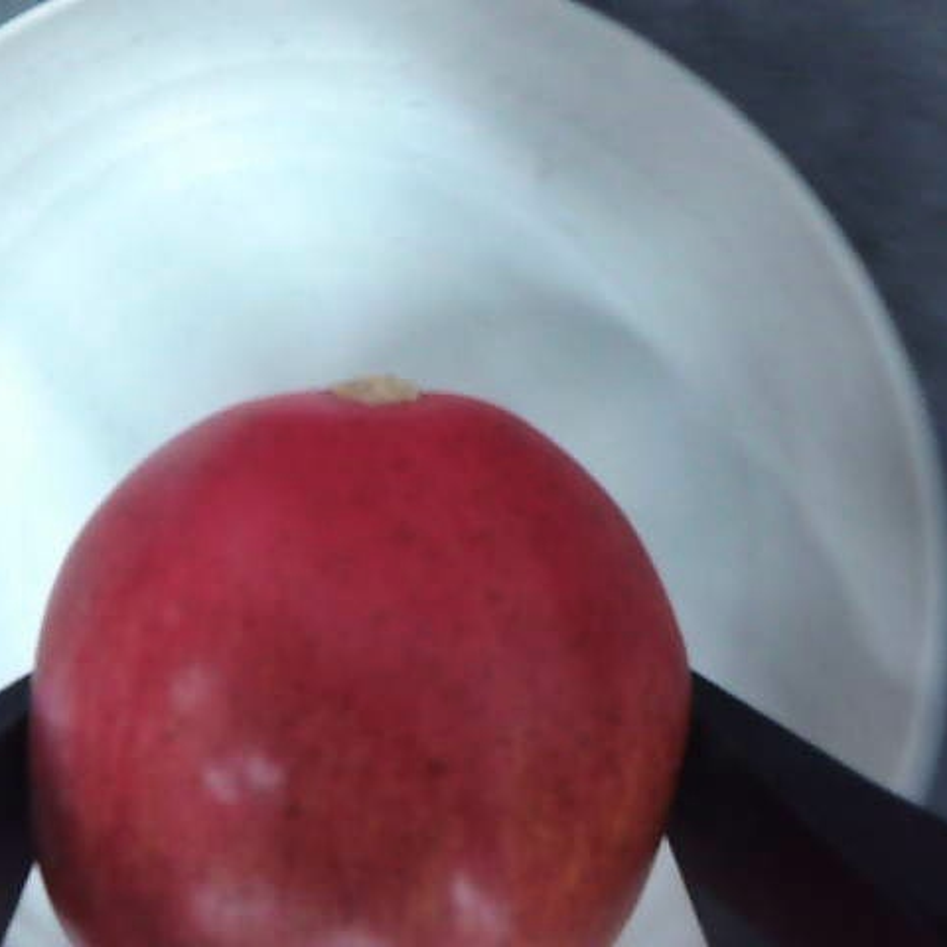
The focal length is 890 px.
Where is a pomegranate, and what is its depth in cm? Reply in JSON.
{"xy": [358, 673], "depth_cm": 8.1}
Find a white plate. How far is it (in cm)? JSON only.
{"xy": [103, 259], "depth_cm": 16.9}
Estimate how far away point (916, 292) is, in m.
0.154
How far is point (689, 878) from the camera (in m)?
0.095
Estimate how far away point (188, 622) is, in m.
0.085
